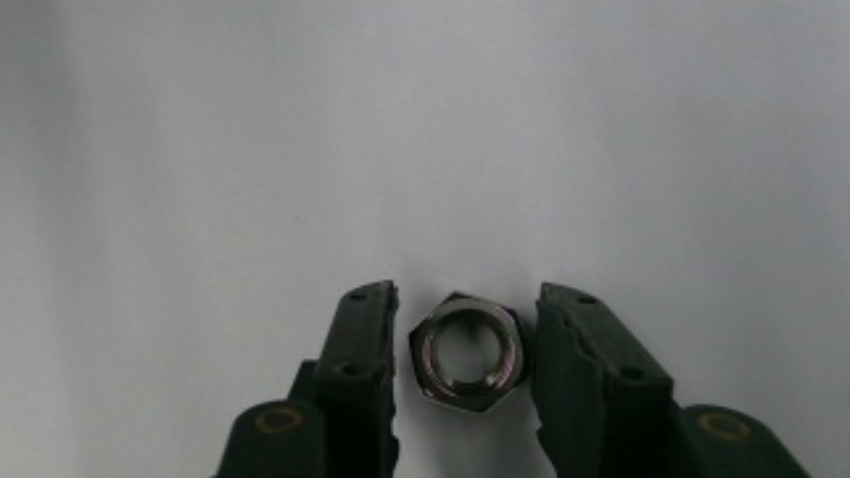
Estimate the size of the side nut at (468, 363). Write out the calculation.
True size ~ 2.1 cm
Edges: (468, 297), (468, 410)
Size in pixels = 410 - 297 = 113 px
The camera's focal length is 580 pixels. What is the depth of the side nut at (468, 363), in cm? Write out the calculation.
Distance = focal length * true size / size in pixels = 580 * 2.1 / 113 = 10.8 cm
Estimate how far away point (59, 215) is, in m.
0.130
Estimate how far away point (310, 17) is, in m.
0.126
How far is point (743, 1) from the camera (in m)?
0.115
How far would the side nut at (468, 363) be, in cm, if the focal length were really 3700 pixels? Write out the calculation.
Distance = focal length * true size / size in pixels = 3700 * 2.1 / 113 = 68.8 cm
